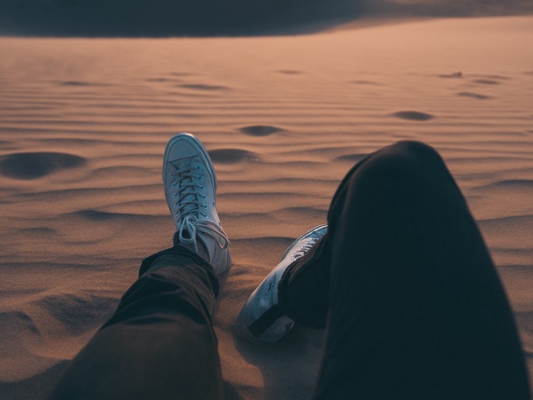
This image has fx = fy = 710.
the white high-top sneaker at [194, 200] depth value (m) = 1.2
